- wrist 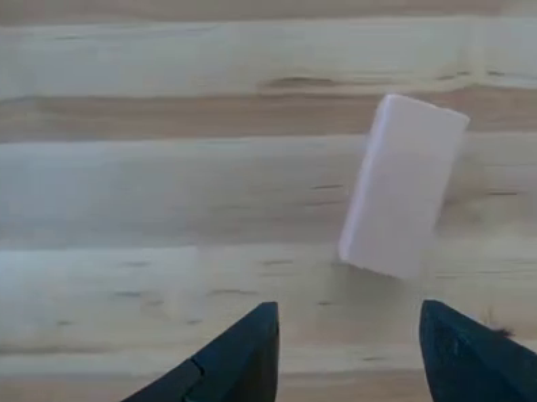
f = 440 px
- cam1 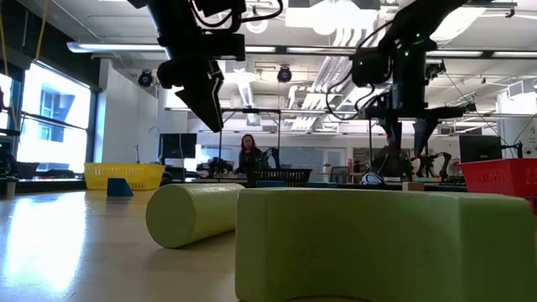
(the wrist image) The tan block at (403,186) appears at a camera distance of 6.0 inches.
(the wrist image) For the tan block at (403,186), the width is 1.2 inches.
